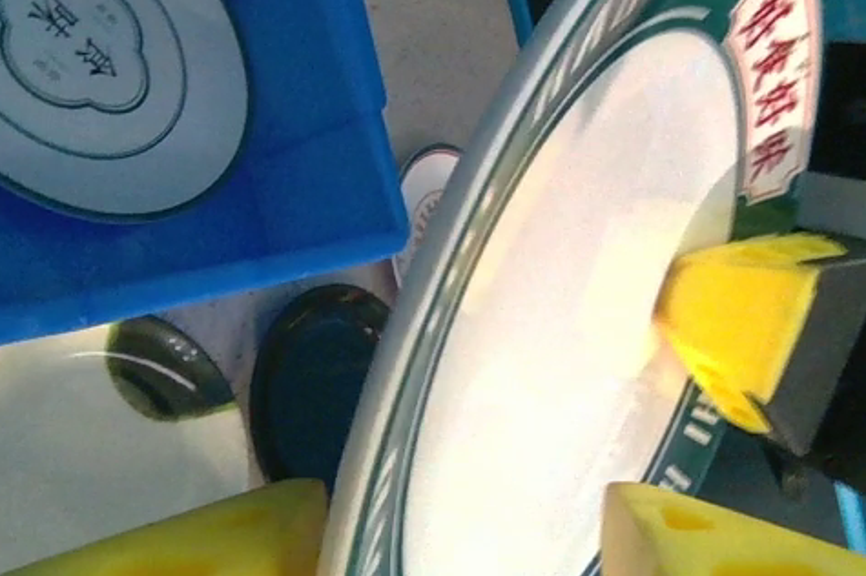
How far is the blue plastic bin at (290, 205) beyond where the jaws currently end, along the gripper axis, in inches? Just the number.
12

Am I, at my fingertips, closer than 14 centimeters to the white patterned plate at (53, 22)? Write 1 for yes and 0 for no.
0

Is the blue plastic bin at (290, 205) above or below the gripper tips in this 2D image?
above

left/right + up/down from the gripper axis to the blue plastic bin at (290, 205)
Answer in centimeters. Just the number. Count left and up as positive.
[+10, -8]

